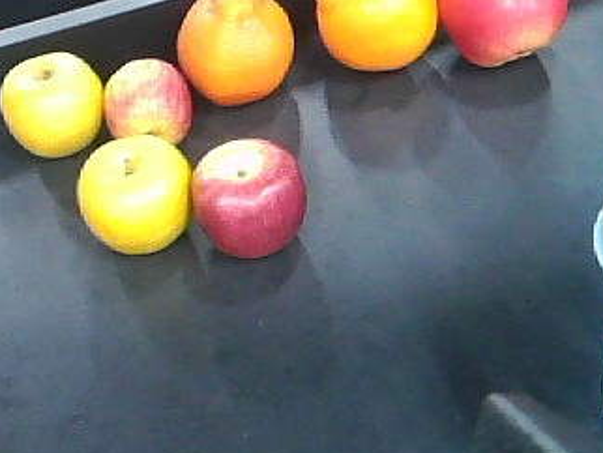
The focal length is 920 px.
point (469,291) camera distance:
61.9 cm
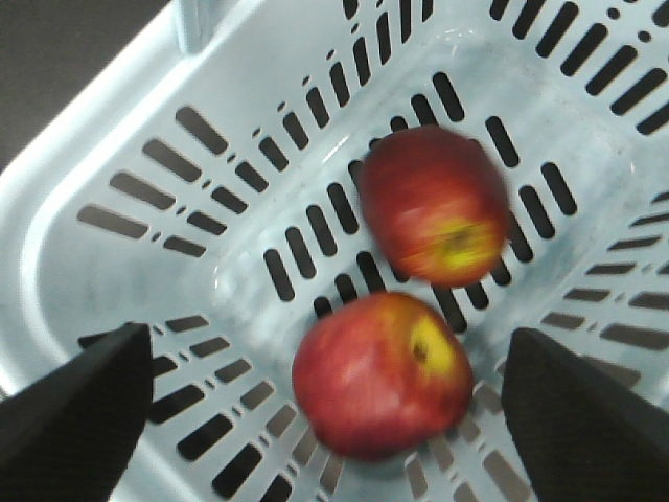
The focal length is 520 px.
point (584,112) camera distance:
28.8 cm
